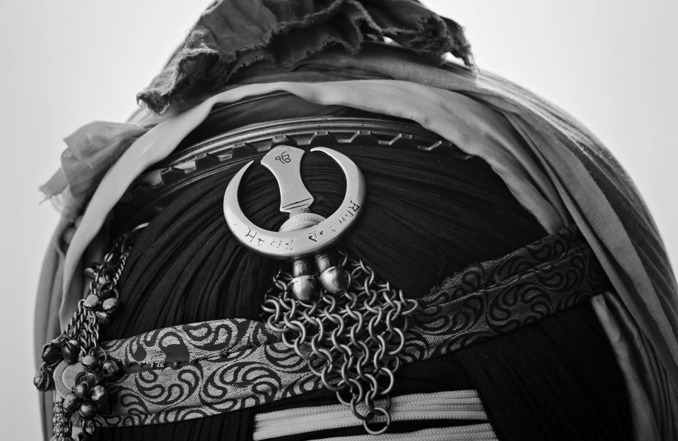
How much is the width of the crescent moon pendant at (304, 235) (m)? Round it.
0.05
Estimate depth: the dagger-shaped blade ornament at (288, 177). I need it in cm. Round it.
44
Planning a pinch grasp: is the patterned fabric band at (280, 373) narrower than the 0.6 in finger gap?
no
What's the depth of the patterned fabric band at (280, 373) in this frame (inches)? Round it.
16
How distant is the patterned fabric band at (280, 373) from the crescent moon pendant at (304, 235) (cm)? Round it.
6
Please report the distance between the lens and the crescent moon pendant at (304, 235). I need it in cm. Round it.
42
